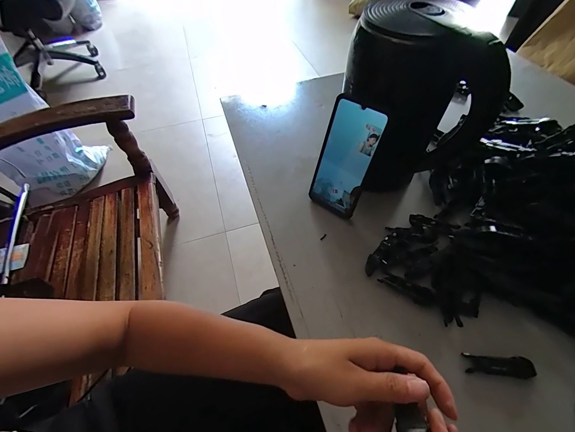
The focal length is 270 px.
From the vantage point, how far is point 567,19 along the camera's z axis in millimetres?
1156

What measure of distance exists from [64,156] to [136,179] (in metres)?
0.561

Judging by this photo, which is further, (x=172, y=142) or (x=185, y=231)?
(x=172, y=142)

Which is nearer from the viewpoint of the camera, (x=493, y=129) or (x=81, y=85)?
(x=493, y=129)

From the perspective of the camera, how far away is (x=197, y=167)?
139.8 cm

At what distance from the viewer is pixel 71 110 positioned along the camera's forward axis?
710 millimetres

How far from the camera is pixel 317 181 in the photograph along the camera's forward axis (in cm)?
42.6

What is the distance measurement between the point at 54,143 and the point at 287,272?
4.234 feet

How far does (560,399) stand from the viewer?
0.285m

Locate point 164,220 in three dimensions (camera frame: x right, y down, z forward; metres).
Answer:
(-0.519, 0.018, 1.136)

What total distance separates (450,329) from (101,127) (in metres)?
1.746

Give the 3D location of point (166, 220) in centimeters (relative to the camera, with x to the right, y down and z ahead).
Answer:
(-50.9, 2.0, 113.9)

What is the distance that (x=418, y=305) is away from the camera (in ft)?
1.124

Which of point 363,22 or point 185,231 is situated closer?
point 363,22

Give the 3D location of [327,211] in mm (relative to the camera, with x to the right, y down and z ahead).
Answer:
(66, -7, 440)

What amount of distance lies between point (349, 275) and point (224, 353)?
199 mm

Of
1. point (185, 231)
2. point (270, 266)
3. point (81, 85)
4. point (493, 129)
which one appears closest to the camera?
point (493, 129)

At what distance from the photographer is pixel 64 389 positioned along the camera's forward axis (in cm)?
52.6

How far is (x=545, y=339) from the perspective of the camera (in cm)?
31.9

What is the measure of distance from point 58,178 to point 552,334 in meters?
1.633

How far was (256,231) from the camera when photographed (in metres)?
1.094

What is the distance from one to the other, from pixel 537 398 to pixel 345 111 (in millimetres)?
385

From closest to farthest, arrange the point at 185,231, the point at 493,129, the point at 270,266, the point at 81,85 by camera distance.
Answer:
the point at 493,129 < the point at 270,266 < the point at 185,231 < the point at 81,85
